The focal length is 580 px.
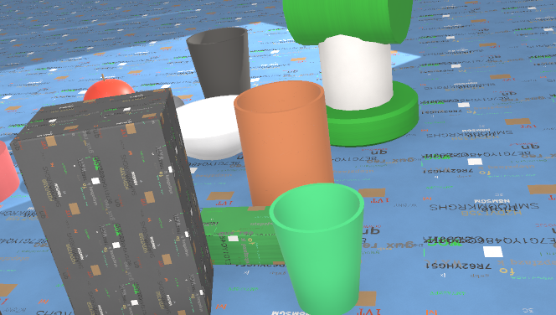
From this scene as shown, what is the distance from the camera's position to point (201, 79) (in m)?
0.763

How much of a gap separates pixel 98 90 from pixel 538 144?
1.817 ft

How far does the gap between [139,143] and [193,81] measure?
0.629 m

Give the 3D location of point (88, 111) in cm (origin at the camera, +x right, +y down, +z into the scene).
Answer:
(-12.8, -3.1, 39.1)

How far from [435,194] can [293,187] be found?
5.50 inches

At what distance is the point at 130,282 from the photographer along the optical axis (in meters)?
0.409

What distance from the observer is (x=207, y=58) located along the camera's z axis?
2.414 feet

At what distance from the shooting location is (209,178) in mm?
642

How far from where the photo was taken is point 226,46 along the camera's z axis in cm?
72.9

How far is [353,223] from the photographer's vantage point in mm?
380

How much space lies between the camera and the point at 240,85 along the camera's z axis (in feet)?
2.503

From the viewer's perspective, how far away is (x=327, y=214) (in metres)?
0.434

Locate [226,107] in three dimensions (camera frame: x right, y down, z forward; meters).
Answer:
(-0.067, -0.064, 0.750)

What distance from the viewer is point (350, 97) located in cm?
66.4

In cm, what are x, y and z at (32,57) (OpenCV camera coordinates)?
(-55.9, -22.8, 132.4)
